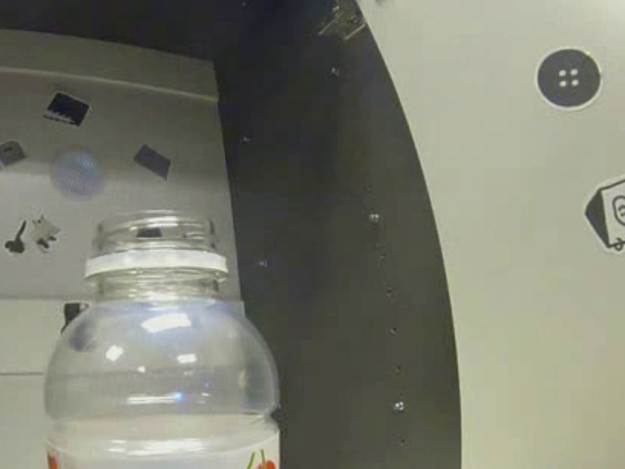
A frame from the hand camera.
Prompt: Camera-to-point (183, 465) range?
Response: 9.4 centimetres

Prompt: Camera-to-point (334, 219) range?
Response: 42.3 centimetres

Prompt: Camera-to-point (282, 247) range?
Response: 47.7 centimetres

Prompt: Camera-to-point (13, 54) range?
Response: 45.6 centimetres

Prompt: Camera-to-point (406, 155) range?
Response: 36.3 centimetres

